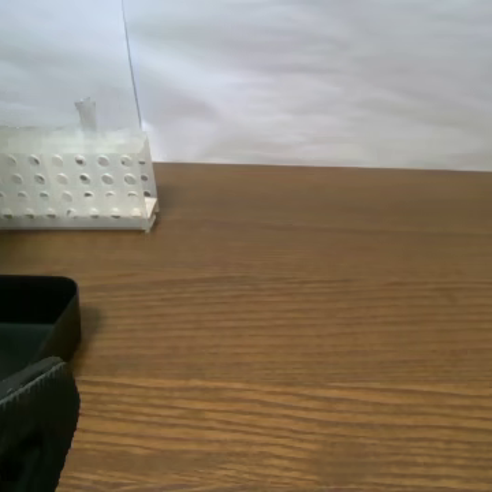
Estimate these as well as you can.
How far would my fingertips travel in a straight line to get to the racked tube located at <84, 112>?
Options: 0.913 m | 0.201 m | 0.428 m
0.428 m
